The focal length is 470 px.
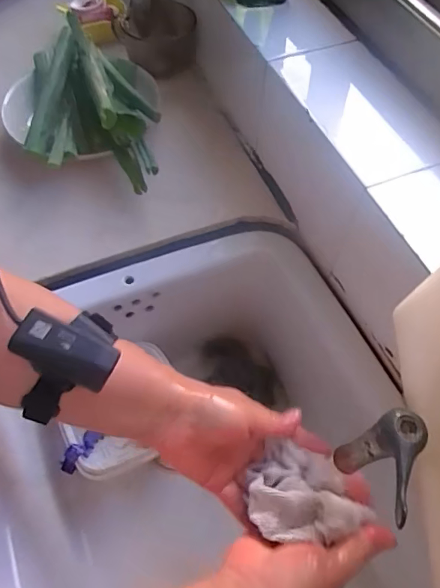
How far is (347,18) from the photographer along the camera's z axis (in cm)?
52.6

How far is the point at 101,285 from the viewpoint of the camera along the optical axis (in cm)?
51.9

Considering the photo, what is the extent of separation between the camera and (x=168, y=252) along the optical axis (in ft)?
1.783

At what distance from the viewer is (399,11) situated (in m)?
0.454

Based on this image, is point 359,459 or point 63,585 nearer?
point 359,459

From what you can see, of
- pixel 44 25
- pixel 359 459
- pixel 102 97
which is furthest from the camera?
pixel 44 25

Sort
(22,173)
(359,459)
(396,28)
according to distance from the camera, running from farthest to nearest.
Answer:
(22,173) → (396,28) → (359,459)

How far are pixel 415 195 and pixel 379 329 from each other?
152 millimetres

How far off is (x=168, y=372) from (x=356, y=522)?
0.587ft

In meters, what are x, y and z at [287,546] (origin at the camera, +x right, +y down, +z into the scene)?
(0.049, 0.179, 0.345)

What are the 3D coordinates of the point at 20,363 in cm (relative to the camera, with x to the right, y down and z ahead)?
(-14.1, 4.8, 34.4)

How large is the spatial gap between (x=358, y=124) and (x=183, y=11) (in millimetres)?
297

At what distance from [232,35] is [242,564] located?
62.6cm

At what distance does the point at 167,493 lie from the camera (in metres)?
0.594

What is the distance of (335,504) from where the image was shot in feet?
1.153

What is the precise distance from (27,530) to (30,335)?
239 millimetres

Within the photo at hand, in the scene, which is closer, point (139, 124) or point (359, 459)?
point (359, 459)

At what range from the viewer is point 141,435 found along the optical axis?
14.95 inches

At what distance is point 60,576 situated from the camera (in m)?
0.477

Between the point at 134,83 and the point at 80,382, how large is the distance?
43.7 centimetres

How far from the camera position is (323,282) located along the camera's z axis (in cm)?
53.0

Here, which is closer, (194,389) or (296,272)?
(194,389)

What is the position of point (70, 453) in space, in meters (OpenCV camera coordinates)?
(-0.152, 0.162, 0.501)
